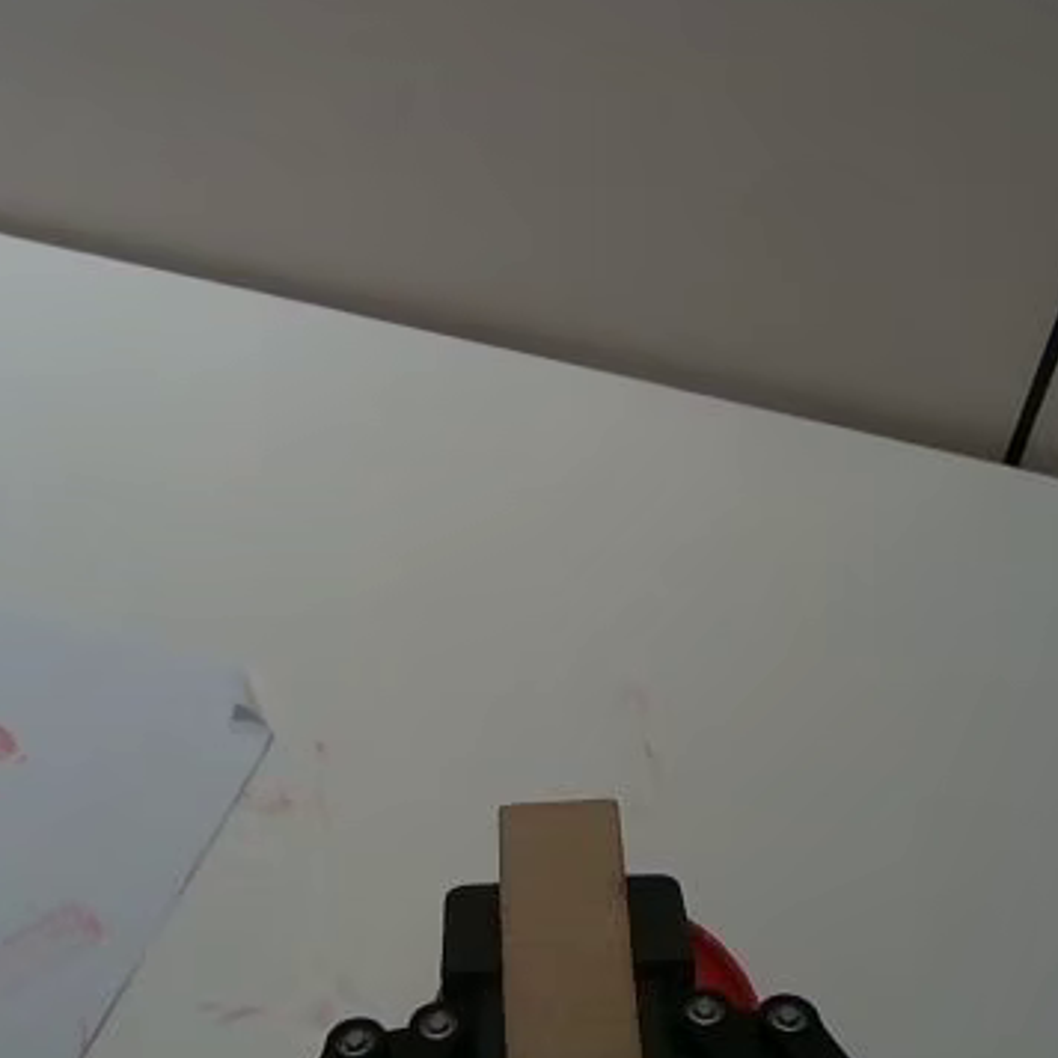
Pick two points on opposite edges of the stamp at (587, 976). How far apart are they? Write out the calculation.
Physical size ≈ 1.7 cm
Edges: (504, 980), (635, 974)
Apparent size = √((635 − 504)² + (980 − 974)²) = 131 px
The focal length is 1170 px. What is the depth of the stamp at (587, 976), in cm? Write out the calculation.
Distance from the camera = focal length × physical size ÷ apparent size = 1170 × 1.7 ÷ 131 = 15.2 cm
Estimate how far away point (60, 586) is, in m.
0.309
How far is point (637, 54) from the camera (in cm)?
31.1
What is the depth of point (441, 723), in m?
0.280
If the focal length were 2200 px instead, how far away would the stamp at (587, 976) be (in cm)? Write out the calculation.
Distance from the camera = focal length × physical size ÷ apparent size = 2200 × 1.7 ÷ 131 = 28.5 cm
